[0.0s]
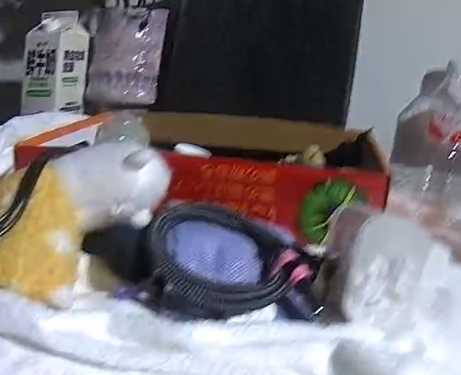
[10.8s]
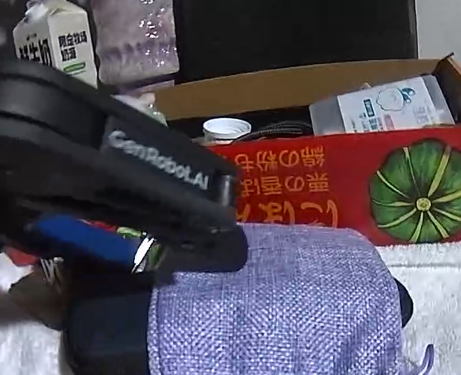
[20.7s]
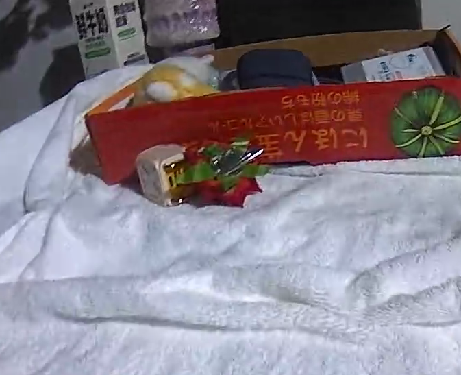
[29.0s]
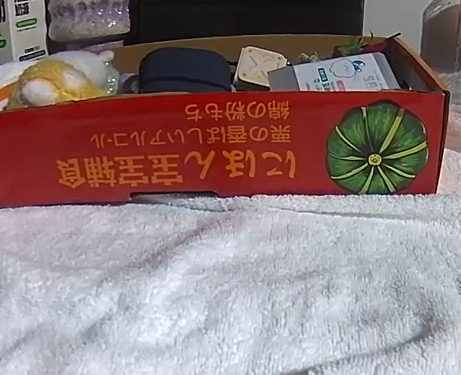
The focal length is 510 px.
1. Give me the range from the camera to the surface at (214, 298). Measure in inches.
The depth of the surface at (214, 298) is 8.1 in.
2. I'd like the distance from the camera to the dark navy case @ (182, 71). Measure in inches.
The dark navy case @ (182, 71) appears at a camera distance of 15.1 in.
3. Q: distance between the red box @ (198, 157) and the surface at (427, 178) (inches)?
Measured in 3D, the distance from the red box @ (198, 157) to the surface at (427, 178) is 5.3 in.
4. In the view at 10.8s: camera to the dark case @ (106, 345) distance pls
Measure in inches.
The dark case @ (106, 345) is at a depth of 6.8 in.
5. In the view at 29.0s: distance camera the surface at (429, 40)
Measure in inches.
The surface at (429, 40) sits 23.7 in from the camera.
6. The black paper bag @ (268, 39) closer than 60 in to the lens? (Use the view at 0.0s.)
yep
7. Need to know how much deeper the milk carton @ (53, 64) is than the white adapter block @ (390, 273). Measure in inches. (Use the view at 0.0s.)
The difference in camera distance, the milk carton @ (53, 64) minus the white adapter block @ (390, 273), is 17.2 in.
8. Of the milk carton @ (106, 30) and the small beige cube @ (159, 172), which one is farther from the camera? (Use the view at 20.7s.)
In terms of distance to the camera, between the small beige cube @ (159, 172) and the milk carton @ (106, 30) the larger belongs to the milk carton.
